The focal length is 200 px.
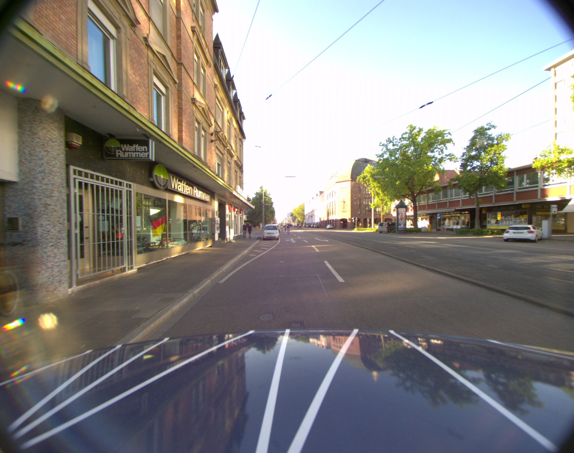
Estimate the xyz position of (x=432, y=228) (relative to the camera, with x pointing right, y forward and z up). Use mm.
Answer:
(28358, 39620, 108)

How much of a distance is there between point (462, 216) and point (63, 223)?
46.0 meters

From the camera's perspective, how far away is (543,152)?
1702cm

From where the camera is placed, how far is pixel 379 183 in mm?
42515

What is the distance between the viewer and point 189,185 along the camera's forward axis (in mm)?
9837

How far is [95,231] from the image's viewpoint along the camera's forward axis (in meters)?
5.67

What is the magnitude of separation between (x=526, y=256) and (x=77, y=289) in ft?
50.3

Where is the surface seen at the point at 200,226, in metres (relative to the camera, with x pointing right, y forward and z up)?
(-4.83, 11.16, 0.13)

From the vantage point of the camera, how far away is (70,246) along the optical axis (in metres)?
4.19

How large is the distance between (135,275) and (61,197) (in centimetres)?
306

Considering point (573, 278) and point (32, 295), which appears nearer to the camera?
point (32, 295)

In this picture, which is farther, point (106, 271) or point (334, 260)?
point (334, 260)

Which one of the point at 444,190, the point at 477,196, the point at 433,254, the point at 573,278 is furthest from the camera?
the point at 444,190

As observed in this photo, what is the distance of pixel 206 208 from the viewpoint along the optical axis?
39.9 ft

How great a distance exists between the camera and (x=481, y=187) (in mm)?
29001

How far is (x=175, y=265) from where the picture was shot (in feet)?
26.4

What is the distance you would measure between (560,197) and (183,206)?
34886 millimetres

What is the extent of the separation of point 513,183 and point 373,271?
103 feet

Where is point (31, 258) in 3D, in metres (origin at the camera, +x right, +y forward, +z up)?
(-4.50, 3.53, -0.53)

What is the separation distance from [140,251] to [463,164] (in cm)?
3396

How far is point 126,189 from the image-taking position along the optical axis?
5779mm

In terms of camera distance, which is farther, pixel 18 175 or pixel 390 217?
pixel 390 217

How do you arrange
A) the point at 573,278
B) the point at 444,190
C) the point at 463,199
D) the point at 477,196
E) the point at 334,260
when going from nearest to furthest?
the point at 573,278 < the point at 334,260 < the point at 477,196 < the point at 463,199 < the point at 444,190
